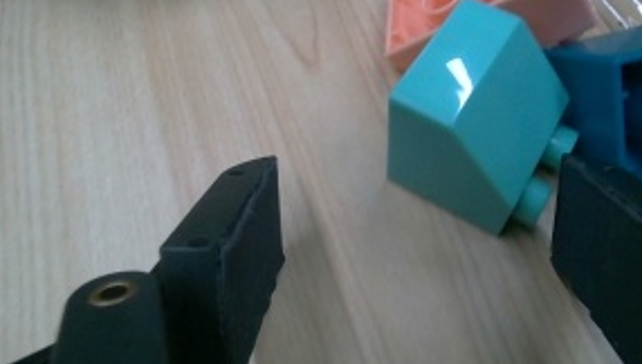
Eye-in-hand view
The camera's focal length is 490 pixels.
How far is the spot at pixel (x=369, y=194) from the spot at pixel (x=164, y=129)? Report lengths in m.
0.055 m or so.

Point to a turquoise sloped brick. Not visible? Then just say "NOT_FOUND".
(x=468, y=111)

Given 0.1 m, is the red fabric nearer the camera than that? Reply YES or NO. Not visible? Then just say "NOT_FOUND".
NOT_FOUND

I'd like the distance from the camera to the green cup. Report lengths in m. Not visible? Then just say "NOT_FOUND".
NOT_FOUND

